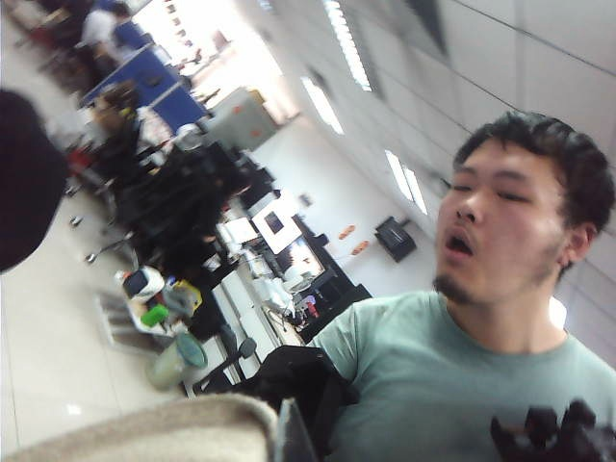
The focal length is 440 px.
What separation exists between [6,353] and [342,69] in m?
4.47

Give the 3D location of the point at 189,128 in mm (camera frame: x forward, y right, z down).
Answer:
(4673, -1356, -1110)

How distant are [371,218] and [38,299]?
5.54 m

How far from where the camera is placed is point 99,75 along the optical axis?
217.89 inches

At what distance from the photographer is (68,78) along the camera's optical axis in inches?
216.52

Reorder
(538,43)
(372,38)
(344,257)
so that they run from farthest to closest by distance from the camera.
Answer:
(344,257), (372,38), (538,43)

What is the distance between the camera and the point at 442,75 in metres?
3.44

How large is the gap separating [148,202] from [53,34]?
3.49m

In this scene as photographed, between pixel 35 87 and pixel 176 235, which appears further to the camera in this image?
pixel 35 87

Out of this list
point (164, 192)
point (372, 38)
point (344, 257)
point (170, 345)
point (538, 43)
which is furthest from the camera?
point (344, 257)

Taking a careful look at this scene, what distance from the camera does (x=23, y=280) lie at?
2.37 meters

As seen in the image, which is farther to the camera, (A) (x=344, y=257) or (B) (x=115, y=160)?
(A) (x=344, y=257)

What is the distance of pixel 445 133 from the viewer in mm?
4066

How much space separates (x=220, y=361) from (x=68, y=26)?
479.4cm

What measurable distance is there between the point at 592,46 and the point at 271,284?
2449 millimetres

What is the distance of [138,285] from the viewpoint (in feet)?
8.75

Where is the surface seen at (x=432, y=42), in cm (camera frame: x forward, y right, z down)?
(326.6, 86.5, -141.1)

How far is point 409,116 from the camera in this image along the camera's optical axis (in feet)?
14.83

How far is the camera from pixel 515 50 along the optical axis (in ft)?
8.42

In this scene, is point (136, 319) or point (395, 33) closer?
point (136, 319)

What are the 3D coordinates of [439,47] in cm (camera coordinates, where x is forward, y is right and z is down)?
(323.0, 90.5, -136.0)

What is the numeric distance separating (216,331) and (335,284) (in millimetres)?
1155

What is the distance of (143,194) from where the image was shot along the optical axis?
346.2 centimetres
